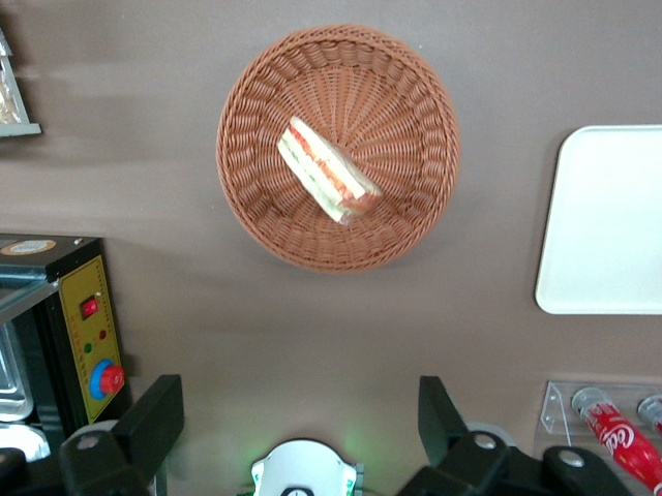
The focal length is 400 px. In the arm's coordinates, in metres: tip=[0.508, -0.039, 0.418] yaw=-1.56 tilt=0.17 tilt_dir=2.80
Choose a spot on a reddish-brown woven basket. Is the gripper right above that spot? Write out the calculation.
Reddish-brown woven basket: at (350, 80)
Where the gripper would land: (336, 217)
Error right in the image ≈ 0.015 m
Error up in the image ≈ 0.148 m
Image right, in the arm's axes = (cos(yaw), sin(yaw)) = (cos(-1.56), sin(-1.56)) = (0.011, -1.000)
Image up, in the arm's axes = (-sin(yaw), cos(yaw)) = (1.000, 0.011)
Move = error right * image right + error up * image up = 0.015 * (0.011, -1.000) + 0.148 * (1.000, 0.011) = (0.148, -0.013) m
Target = tip + move = (0.508, -0.039) + (0.148, -0.013) = (0.656, -0.052) m
Distance to move = sqrt(0.148^2 + (-0.013)^2) = 0.149 m
Lined up (within 0.02 m)? 0.149 >= 0.02, so no
